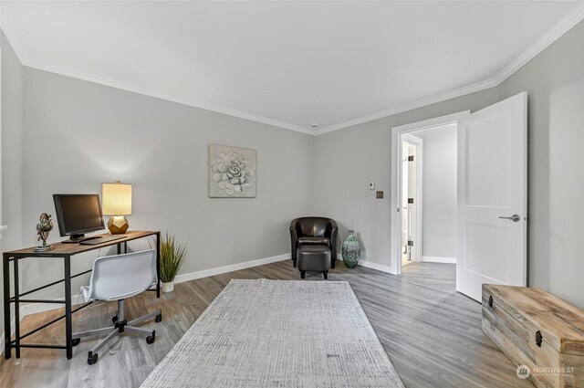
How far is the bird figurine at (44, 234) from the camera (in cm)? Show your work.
Edge pixels: (45, 212), (43, 251)
Physical size ~ 30.6 cm
Apparent size = sqrt((45 - 43)**2 + (251 - 212)**2) = 39 px
Focal length ~ 240 px
Distance from the camera = focal length * physical size / apparent size = 240 * 30.6 / 39 = 188.3 cm
